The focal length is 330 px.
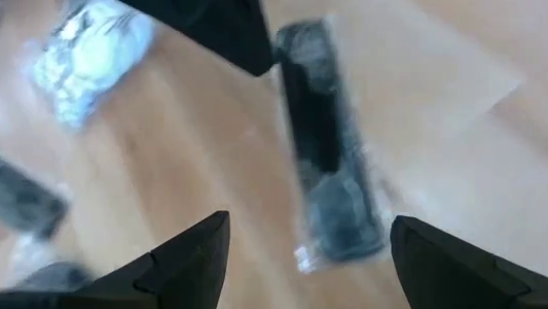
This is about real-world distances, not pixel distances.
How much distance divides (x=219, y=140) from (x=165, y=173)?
0.116 feet

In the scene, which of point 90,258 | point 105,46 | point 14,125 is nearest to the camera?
point 90,258

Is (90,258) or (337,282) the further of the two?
(90,258)

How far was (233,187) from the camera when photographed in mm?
163

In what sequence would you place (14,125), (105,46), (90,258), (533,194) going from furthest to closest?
(14,125) → (105,46) → (90,258) → (533,194)

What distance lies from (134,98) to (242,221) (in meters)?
0.114

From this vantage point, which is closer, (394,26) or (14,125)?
(394,26)

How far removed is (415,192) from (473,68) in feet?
0.202

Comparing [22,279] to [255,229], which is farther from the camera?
[22,279]

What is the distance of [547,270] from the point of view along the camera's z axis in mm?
109

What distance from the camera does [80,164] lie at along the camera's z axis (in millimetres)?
206

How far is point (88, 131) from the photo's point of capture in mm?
215

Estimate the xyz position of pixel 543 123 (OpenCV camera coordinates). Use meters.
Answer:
(0.104, -0.012, 0.127)

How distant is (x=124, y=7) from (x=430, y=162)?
204 mm

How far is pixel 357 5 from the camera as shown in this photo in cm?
18.0

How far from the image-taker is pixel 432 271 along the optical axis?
0.253 feet

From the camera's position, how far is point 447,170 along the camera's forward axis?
0.433ft

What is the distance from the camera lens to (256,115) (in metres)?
0.175

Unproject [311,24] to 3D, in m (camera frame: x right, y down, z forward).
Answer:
(0.020, -0.071, 0.185)

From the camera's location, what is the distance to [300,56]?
17.9 centimetres

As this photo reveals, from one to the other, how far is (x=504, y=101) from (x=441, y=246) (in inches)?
3.62

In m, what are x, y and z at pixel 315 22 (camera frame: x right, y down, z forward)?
(0.023, -0.072, 0.185)

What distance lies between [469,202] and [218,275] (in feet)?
0.320
